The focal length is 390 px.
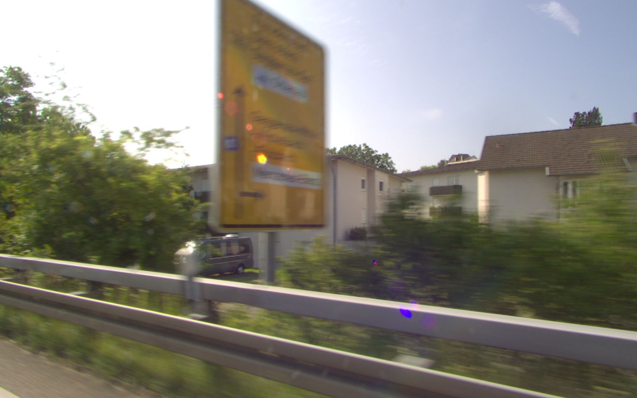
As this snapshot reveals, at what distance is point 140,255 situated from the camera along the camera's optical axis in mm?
7137

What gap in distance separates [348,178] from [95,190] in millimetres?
24577

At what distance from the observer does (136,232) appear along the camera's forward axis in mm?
7402

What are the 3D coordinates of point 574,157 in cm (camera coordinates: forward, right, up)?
(2382, 1594, 250)

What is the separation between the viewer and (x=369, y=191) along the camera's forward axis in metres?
34.4

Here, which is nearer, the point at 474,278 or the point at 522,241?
the point at 474,278

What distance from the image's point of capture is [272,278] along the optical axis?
24.5 m

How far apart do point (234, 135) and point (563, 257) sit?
390 cm

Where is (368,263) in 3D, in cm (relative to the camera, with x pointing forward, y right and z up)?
(558, 73, -90)

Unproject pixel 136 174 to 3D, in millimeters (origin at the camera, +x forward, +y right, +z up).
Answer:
(8516, -3951, 497)

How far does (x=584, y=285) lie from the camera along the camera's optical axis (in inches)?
151

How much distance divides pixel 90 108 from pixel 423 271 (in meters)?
7.72

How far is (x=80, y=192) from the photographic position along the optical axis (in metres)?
7.62

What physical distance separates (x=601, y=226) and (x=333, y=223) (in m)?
25.5

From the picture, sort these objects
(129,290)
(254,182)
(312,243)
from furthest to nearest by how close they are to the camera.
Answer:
(312,243), (254,182), (129,290)

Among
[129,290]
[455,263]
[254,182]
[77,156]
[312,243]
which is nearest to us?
[129,290]

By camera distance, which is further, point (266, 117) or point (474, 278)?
point (266, 117)

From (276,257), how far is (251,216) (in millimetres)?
27099

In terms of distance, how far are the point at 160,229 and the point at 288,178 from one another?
11.2ft

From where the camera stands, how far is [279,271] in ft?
85.5

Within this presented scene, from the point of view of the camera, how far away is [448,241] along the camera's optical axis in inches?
178

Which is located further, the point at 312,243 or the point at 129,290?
the point at 312,243

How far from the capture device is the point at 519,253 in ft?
13.5
